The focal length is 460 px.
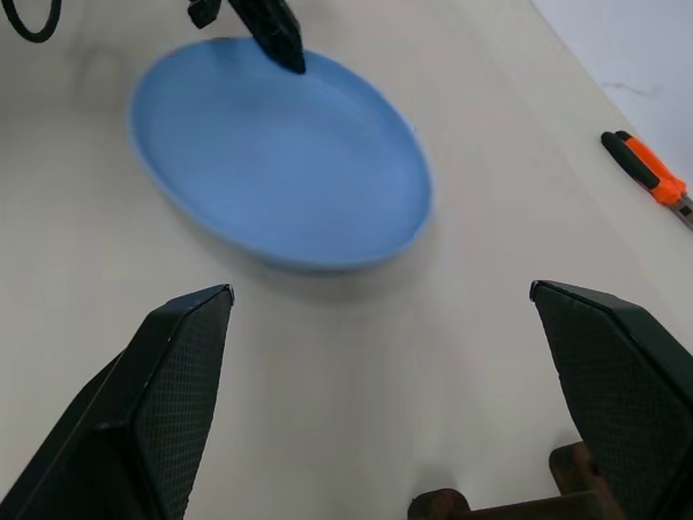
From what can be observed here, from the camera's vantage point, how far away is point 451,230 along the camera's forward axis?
307 millimetres

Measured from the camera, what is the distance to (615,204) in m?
0.43

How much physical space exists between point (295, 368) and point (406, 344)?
0.211ft

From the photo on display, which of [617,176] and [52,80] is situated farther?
[617,176]

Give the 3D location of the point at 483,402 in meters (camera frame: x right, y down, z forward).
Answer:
(0.073, 0.076, 0.242)

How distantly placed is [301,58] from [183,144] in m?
0.12

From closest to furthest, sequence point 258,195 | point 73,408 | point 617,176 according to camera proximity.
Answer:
1. point 73,408
2. point 258,195
3. point 617,176

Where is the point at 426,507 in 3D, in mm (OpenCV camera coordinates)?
(33, 102, 187)

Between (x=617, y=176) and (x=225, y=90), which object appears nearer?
(x=225, y=90)

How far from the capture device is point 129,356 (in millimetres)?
68

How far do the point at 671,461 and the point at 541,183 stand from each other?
359mm

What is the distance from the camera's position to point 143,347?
7.0 cm

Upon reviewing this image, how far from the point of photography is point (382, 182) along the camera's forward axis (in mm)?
307

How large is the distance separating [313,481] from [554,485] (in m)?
0.13

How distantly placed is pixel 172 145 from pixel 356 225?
0.11 m

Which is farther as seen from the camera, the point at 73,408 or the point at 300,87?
the point at 300,87

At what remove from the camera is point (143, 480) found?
0.06m

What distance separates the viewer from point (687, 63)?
49.7 cm

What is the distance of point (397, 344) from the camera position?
243 mm

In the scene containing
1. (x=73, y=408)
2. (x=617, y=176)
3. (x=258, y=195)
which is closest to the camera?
(x=73, y=408)

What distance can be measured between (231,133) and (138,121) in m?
0.06

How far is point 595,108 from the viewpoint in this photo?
532mm

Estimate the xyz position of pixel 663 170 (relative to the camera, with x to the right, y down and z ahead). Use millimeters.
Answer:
(321, -91, 465)
